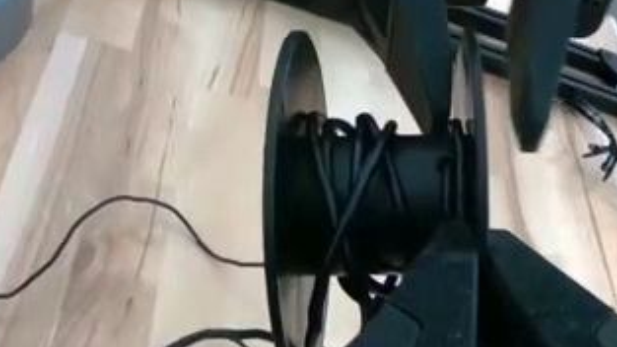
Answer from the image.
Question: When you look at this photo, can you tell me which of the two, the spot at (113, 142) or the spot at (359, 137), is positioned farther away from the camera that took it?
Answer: The spot at (113, 142)

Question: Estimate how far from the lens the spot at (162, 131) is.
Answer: 423mm

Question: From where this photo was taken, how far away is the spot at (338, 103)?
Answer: 492mm

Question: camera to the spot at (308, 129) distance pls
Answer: 117mm

